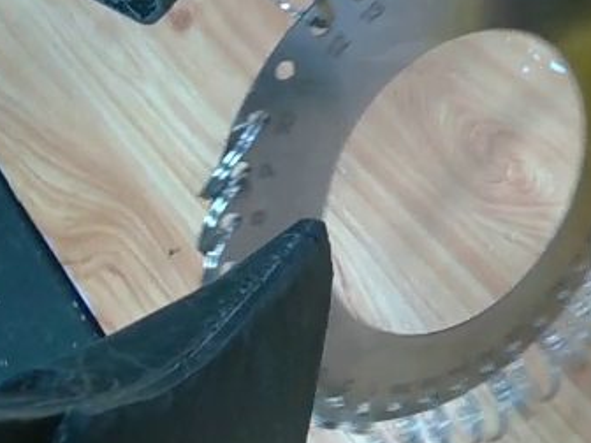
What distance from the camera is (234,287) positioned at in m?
0.111

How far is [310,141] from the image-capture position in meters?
0.163

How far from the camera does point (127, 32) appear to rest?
1.348 feet

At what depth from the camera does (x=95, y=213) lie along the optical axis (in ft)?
1.223

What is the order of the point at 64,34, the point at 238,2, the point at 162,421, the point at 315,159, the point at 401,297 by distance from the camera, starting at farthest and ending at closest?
the point at 64,34 > the point at 238,2 > the point at 401,297 > the point at 315,159 > the point at 162,421

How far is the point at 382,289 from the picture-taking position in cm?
29.6

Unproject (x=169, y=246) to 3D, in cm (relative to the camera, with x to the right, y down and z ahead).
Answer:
(-5.2, 1.0, 34.8)

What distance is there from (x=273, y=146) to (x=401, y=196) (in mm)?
155

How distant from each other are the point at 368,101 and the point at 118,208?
22.2cm

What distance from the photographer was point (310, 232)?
0.139m

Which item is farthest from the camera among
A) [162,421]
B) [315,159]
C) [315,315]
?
[315,159]

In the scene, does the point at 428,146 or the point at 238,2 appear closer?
the point at 428,146

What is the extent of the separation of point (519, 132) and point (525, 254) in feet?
0.169

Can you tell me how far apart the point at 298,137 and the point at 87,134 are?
0.256 meters

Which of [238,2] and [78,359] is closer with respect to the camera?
[78,359]

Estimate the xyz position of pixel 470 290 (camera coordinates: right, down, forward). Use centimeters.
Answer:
(6.5, 2.6, 27.9)

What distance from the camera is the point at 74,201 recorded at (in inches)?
15.02

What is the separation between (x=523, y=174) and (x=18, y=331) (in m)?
0.227

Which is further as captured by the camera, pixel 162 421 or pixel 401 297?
pixel 401 297

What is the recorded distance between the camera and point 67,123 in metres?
0.404

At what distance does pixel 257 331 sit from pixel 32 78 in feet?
1.183

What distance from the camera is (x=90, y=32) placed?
0.423 metres

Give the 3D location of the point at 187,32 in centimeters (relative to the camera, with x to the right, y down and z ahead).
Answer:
(-5.3, -9.6, 39.3)
